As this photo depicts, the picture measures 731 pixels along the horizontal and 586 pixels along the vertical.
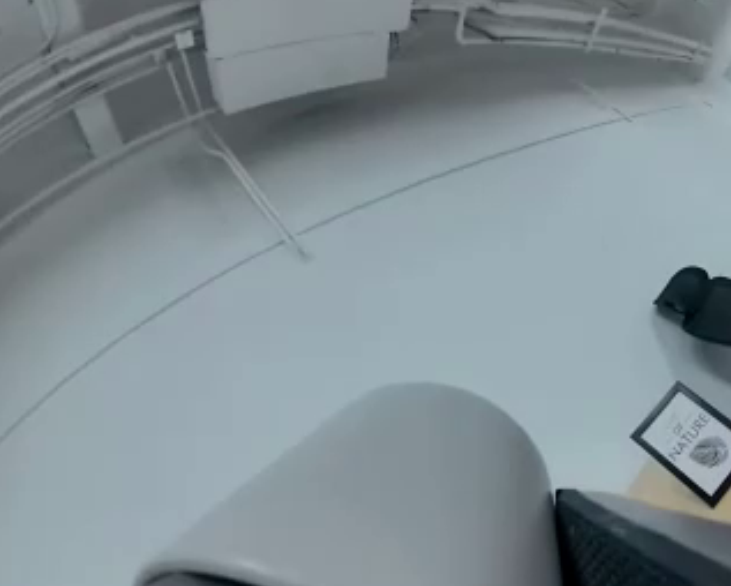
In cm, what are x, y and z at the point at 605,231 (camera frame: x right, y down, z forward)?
(92.0, -27.0, 114.8)

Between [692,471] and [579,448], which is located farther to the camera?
[579,448]

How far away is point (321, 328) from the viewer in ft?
3.30

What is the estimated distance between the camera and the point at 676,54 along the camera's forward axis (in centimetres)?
227.5

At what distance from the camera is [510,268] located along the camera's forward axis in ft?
3.52

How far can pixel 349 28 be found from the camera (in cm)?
136.2

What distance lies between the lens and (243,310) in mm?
1067

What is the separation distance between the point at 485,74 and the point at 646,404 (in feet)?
7.31

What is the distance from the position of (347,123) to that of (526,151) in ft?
2.82

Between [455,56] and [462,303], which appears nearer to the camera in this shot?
[462,303]

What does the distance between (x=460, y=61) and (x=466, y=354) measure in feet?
7.31

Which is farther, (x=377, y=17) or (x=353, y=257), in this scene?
(x=377, y=17)

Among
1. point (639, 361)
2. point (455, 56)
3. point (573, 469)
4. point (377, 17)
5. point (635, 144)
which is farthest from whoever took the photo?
point (455, 56)

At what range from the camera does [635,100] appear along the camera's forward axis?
6.577ft

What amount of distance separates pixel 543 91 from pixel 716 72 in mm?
3643

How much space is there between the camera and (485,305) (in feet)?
3.27

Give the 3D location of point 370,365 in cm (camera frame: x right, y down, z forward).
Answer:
(0.7, 18.7, 92.4)

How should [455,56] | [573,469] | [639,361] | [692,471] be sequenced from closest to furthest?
[692,471], [573,469], [639,361], [455,56]

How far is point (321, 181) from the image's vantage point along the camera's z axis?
1395 mm

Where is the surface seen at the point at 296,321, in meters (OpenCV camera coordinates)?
(-0.192, 0.078, 1.025)

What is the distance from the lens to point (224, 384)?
0.94 metres

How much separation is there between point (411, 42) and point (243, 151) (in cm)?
122.5

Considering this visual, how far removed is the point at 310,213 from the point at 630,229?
1.27 m
